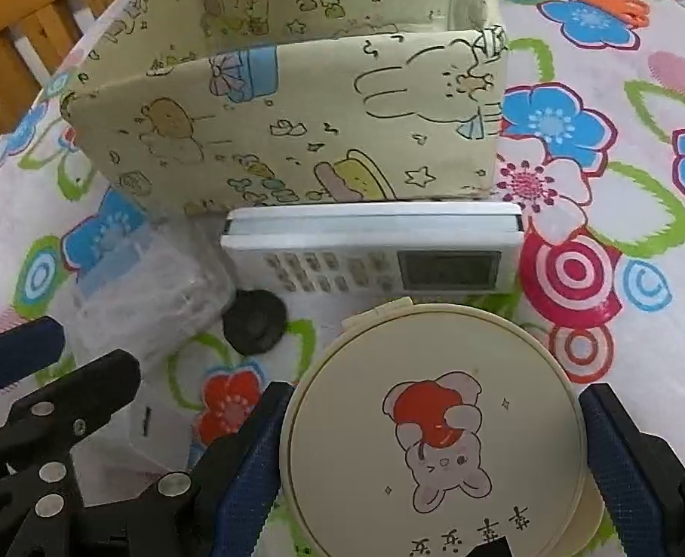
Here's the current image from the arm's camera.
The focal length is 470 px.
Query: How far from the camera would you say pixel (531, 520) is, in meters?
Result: 0.092 m
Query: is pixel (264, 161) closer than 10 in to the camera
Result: yes
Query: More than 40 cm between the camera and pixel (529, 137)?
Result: no
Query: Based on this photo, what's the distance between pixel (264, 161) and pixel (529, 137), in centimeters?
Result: 14.5 cm
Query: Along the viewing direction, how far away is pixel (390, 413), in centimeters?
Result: 10.2 cm
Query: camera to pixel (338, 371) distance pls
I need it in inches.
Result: 4.2 in
